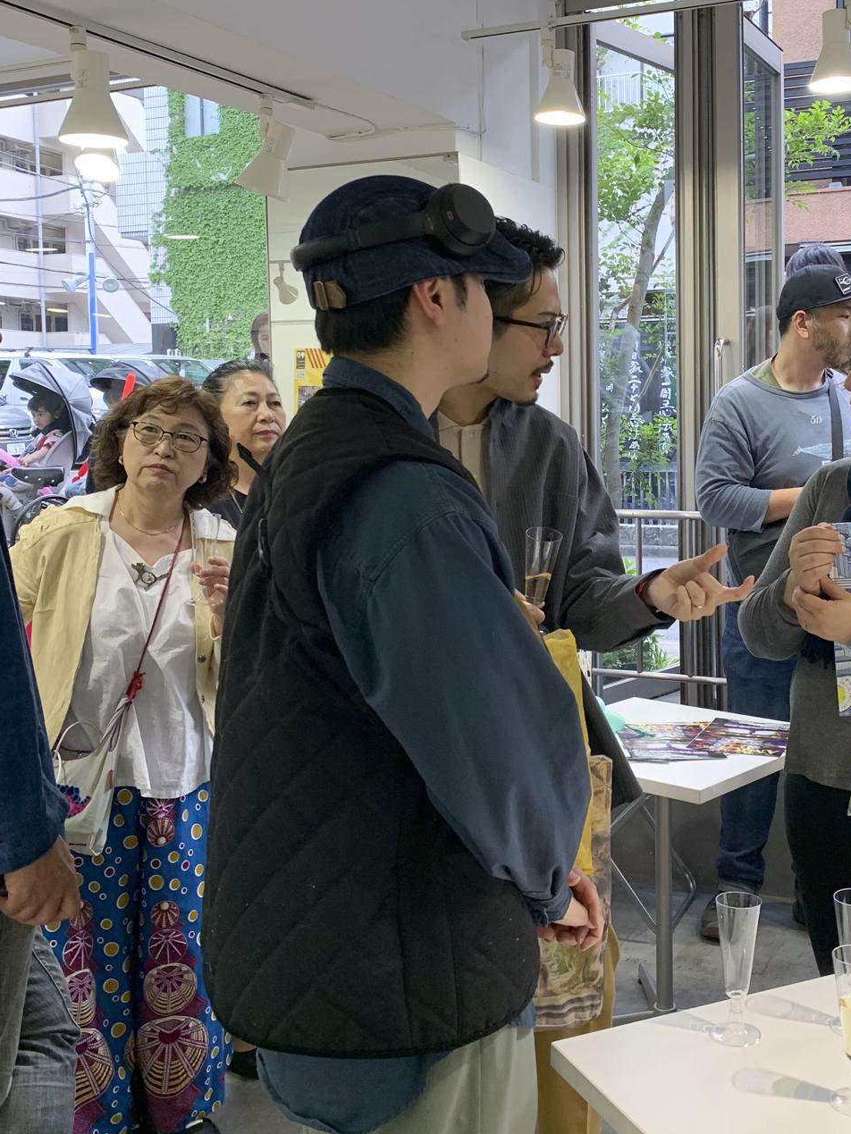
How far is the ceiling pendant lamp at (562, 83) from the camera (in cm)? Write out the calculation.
Edge pixels: (559, 47), (559, 127)
Physical size ≈ 27.3 cm
Size in pixels = 127 - 47 = 80 px
Focal length ≈ 1310 px
Depth = focal length * physical size / size in pixels = 1310 * 27.3 / 80 = 447.0 cm
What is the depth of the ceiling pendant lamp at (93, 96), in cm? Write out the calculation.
Edge pixels: (80, 30), (65, 144)
Physical size ≈ 33.0 cm
Size in pixels = sqrt((80 - 65)^2 + (144 - 30)^2) = 115 px
Depth = focal length * physical size / size in pixels = 1310 * 33.0 / 115 = 375.9 cm
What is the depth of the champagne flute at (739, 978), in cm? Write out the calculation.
Edge pixels: (736, 890), (735, 1047)
Physical size ≈ 19.2 cm
Size in pixels = sqrt((736 - 735)^2 + (1047 - 890)^2) = 157 px
Depth = focal length * physical size / size in pixels = 1310 * 19.2 / 157 = 160.2 cm
